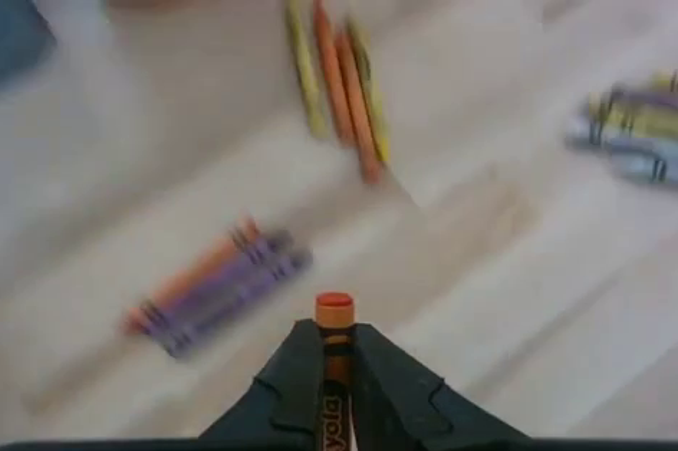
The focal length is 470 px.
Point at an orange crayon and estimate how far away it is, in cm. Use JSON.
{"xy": [230, 243], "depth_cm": 25.4}
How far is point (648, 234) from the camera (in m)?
0.251
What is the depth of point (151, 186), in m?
0.261
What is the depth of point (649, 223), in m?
0.252
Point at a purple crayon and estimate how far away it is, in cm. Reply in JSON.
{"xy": [183, 336], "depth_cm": 24.6}
